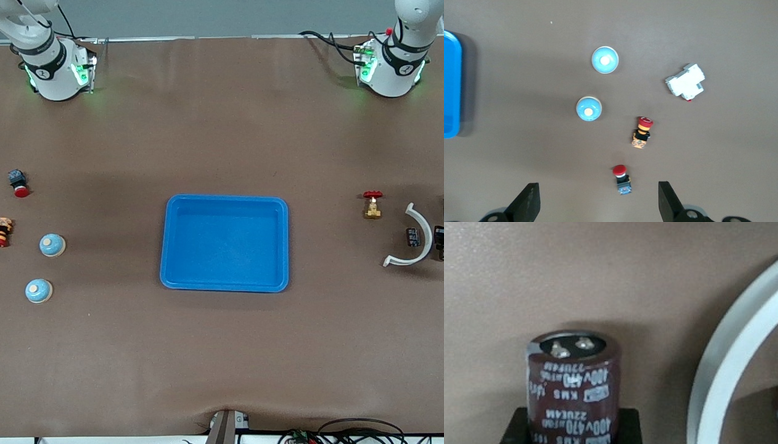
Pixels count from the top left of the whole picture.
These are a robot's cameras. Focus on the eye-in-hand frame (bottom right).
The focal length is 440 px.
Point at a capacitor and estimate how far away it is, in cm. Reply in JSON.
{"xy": [573, 443], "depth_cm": 13.0}
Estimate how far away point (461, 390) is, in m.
0.169
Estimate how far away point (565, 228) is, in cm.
15.7
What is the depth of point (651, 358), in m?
0.164
